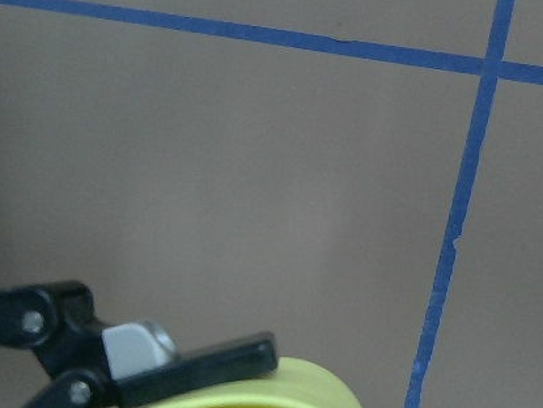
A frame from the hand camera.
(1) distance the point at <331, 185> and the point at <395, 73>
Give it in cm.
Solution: about 8.0 cm
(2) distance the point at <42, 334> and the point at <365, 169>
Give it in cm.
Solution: about 24.4 cm
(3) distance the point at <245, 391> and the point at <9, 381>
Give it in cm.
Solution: about 43.4 cm
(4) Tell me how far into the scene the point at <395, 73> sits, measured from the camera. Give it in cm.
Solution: about 36.6 cm
